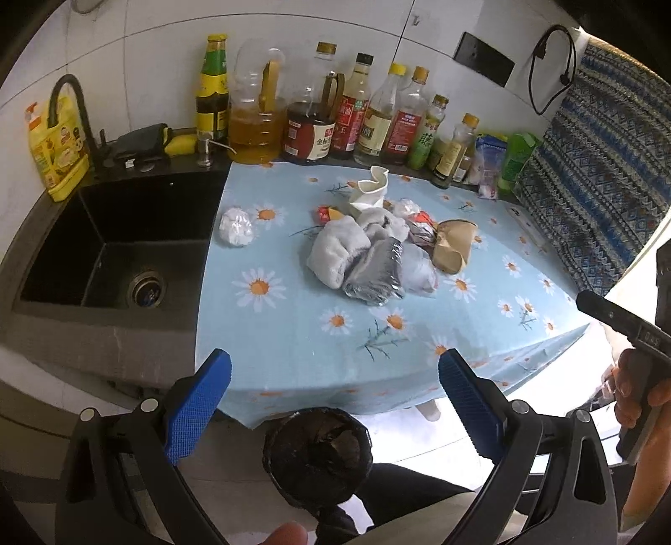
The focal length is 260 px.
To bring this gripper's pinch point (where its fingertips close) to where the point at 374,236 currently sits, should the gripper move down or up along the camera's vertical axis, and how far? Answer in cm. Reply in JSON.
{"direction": "up", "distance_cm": 9.3}

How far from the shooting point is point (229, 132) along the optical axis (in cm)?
41.0

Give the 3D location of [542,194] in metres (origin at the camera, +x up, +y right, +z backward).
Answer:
(0.270, 0.643, -0.590)

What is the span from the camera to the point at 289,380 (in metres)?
0.252

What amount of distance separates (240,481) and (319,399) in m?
0.795

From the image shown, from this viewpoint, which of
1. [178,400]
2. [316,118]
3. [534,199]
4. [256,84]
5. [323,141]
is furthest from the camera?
[534,199]

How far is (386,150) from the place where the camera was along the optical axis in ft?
1.748

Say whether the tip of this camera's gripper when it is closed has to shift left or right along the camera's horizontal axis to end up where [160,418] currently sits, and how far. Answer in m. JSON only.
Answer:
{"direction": "left", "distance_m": 0.057}

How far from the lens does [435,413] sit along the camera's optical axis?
3.544ft

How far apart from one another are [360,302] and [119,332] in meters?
0.309

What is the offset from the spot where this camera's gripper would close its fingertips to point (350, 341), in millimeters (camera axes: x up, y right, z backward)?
(-36, 16, -161)

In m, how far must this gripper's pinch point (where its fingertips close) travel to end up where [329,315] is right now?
0.176

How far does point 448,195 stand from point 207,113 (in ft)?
1.833

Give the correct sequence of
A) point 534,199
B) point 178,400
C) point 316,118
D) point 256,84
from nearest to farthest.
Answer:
point 178,400 < point 256,84 < point 316,118 < point 534,199

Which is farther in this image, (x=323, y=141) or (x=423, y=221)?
(x=323, y=141)

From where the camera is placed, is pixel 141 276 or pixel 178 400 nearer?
pixel 178 400

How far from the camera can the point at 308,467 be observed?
0.542 m

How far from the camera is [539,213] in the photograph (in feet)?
2.008

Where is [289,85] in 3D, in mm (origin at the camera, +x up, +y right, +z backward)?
(370, -90, -384)

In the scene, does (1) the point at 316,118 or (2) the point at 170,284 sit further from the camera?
(2) the point at 170,284

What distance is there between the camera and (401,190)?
50.7 centimetres

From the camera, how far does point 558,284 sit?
478 millimetres

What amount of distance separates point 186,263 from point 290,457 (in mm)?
537

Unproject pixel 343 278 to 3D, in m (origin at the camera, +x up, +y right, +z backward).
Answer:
(0.003, 0.007, -0.304)

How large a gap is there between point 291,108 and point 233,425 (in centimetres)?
107.3

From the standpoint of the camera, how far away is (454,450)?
0.981 meters

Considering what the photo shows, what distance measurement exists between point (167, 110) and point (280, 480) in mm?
855
